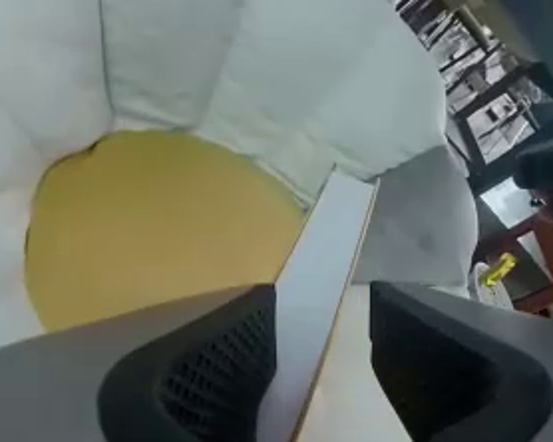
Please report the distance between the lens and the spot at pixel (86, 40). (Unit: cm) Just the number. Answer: 26.2
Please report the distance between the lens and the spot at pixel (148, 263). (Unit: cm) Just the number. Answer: 29.9
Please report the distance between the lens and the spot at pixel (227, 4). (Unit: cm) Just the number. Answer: 33.5
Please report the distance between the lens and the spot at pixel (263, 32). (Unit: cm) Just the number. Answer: 37.3
